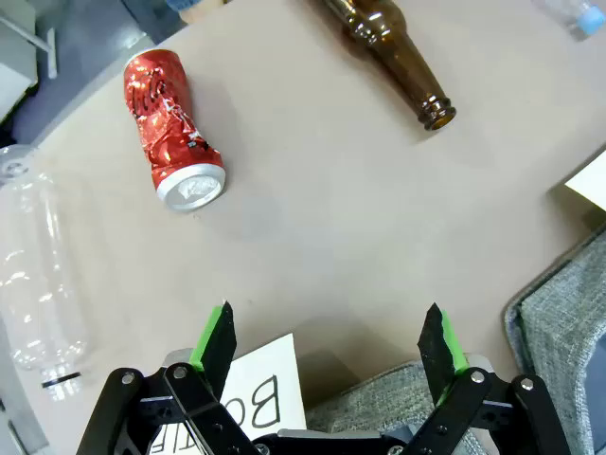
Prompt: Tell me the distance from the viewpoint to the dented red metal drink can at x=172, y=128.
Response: 21.9 cm.

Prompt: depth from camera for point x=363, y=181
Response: 23.7 cm.

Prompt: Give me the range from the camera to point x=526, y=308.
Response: 20.4 cm.

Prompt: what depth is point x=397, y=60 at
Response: 21.6 cm.

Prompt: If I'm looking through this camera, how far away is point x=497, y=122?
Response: 22.7 cm.

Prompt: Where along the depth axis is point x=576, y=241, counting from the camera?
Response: 21.7 cm.

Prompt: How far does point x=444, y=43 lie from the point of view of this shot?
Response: 23.5 cm.

